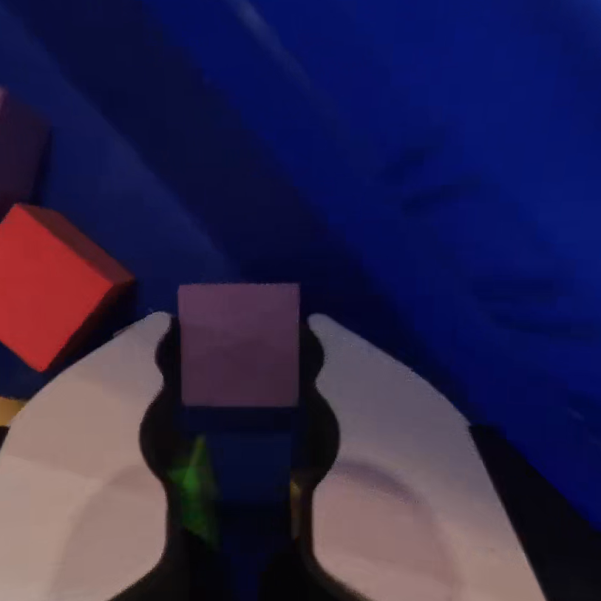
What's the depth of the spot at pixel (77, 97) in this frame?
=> 5.6in
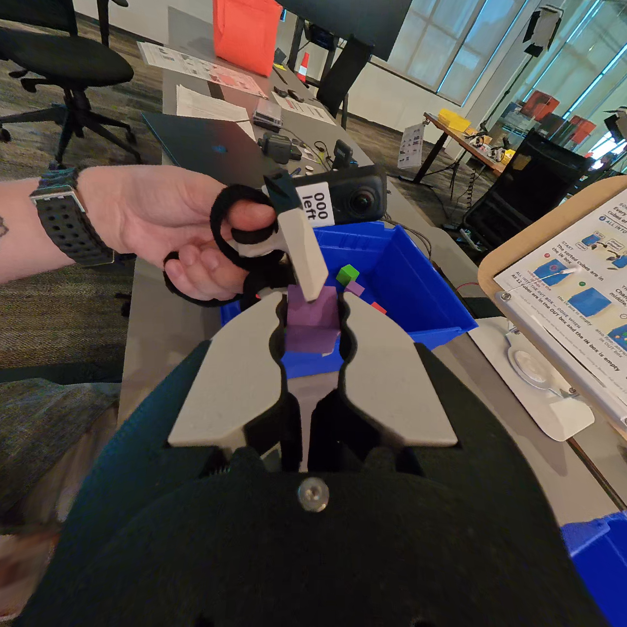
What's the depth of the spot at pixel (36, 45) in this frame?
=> 47.5in
